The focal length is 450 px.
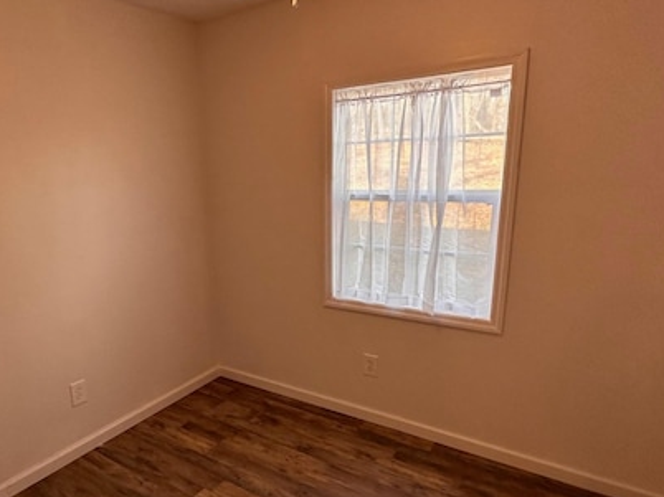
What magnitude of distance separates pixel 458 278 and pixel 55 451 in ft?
7.12

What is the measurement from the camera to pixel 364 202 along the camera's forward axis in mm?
2429

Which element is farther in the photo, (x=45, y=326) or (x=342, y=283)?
(x=342, y=283)

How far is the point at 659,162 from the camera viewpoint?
188 cm

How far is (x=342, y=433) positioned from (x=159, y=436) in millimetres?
1024

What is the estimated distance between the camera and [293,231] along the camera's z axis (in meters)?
2.63

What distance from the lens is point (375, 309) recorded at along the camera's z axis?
2464mm

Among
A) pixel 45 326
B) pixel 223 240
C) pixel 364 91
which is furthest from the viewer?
pixel 223 240

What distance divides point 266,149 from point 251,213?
39cm

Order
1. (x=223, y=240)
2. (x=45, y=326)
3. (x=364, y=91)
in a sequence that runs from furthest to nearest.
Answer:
(x=223, y=240) → (x=364, y=91) → (x=45, y=326)

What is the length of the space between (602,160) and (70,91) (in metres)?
2.29

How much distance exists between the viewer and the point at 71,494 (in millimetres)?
1848

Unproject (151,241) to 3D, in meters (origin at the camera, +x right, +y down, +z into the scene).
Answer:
(-1.07, -0.04, 2.51)

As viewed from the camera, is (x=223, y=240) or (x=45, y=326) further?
(x=223, y=240)

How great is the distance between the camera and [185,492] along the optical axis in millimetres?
1926

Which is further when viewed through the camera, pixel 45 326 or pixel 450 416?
pixel 450 416

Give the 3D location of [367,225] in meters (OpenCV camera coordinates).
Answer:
(0.16, -0.11, 2.43)

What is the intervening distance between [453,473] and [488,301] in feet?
2.74

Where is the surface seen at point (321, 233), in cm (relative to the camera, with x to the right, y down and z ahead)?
(-8, -8, 255)

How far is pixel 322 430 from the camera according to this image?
8.17 ft

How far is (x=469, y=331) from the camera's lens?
228 cm

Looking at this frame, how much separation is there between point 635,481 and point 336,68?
2.28m

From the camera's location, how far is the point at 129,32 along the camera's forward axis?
2280 millimetres
